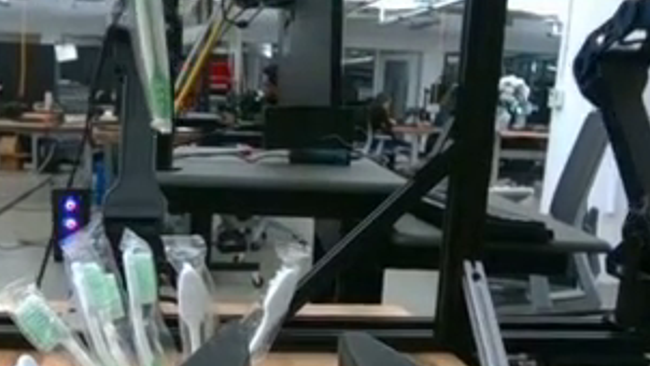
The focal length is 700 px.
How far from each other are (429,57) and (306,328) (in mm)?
3999

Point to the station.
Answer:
[119, 349]

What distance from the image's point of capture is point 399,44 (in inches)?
175.91

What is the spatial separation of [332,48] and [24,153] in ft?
12.84

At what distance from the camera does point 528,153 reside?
401.6cm

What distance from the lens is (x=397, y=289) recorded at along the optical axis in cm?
86.6

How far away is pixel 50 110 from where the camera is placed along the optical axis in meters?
4.30

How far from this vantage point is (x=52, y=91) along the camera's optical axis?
4370 millimetres

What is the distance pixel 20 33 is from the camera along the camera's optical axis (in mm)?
4372

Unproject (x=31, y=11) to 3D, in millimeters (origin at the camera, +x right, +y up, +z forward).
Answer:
(-1908, 1115, 4398)

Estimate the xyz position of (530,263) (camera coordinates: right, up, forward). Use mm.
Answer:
(248, -100, 888)

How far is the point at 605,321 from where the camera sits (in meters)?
0.73

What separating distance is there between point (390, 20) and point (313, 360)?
405.7 cm

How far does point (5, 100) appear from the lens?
172.09 inches
